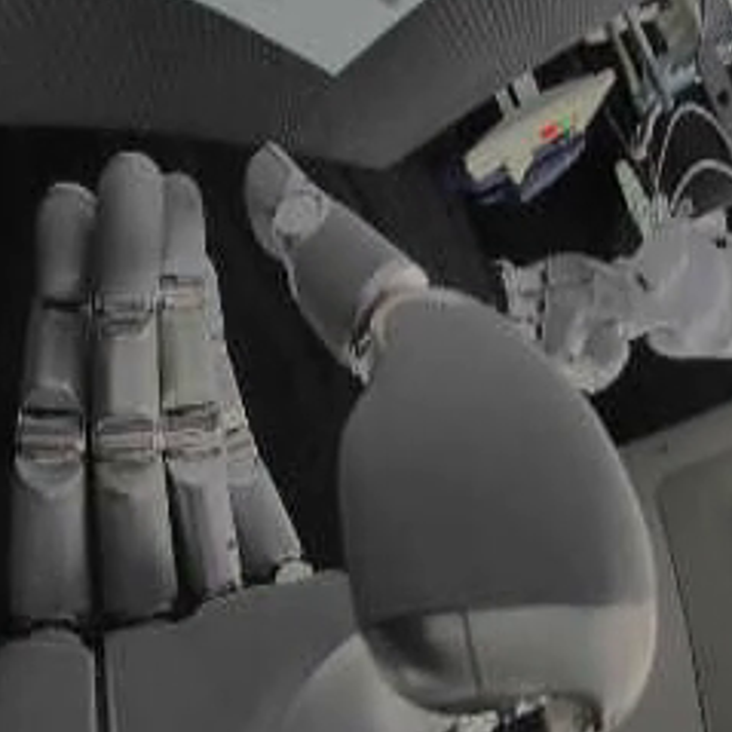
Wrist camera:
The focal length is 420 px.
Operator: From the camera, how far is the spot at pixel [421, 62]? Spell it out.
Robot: eighteen inches
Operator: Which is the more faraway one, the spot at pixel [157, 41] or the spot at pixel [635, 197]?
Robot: the spot at pixel [635, 197]
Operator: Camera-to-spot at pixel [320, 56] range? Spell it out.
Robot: fourteen inches
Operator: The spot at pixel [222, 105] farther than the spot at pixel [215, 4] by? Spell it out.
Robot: five inches
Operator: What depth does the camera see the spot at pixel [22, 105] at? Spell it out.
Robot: eight inches
